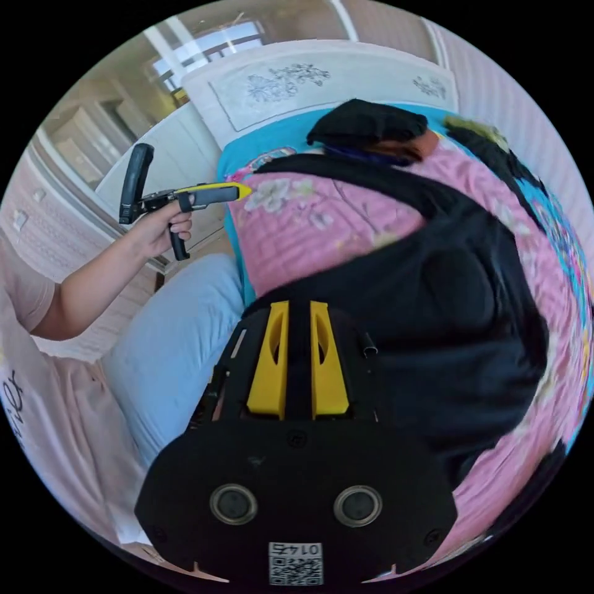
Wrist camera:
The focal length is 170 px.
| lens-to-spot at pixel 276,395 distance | 0.063 meters. |
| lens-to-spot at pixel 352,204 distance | 0.279 meters. |
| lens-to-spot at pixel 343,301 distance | 0.224 meters. |
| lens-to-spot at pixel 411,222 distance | 0.237 meters. |
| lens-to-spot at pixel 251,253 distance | 0.321 meters. |
